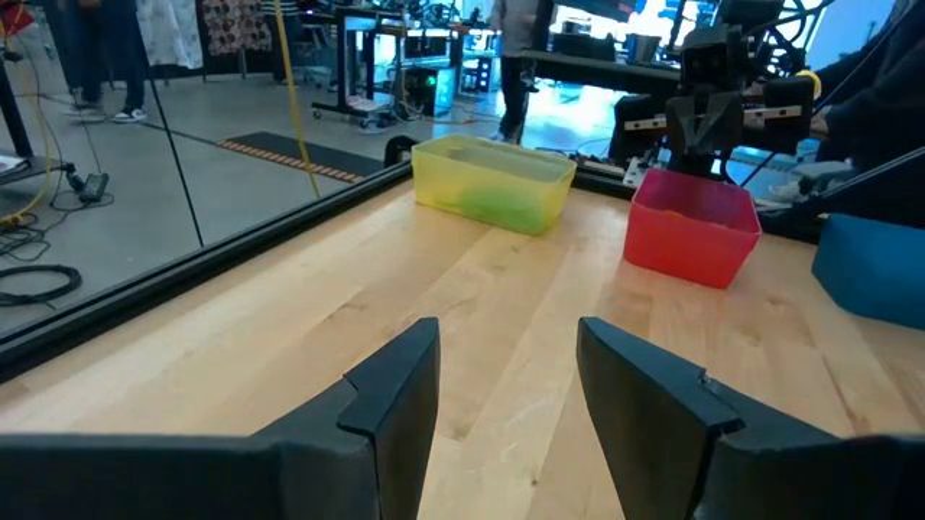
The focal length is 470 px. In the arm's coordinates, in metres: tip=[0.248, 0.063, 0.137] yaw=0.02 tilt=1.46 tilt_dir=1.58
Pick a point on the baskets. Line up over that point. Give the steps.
Baskets: at (691, 239)
Going straight down, the gripper lands: below the image
Error right in the image ≈ 0.228 m
Error up in the image ≈ 0.348 m
Image right, in the arm's axes = (cos(yaw), sin(yaw)) = (cos(0.02), sin(0.02)) = (1.000, 0.020)
Image up, in the arm's axes = (-sin(yaw), cos(yaw)) = (-0.020, 1.000)
Move = error right * image right + error up * image up = 0.228 * (1.000, 0.020) + 0.348 * (-0.020, 1.000) = (0.221, 0.353) m
New position = tip + move = (0.248, 0.063) + (0.221, 0.353) = (0.469, 0.416) m
Length of the move = sqrt(0.221^2 + 0.353^2) = 0.416 m
Lined up already (within 0.02 m)? 0.416 >= 0.02, so no
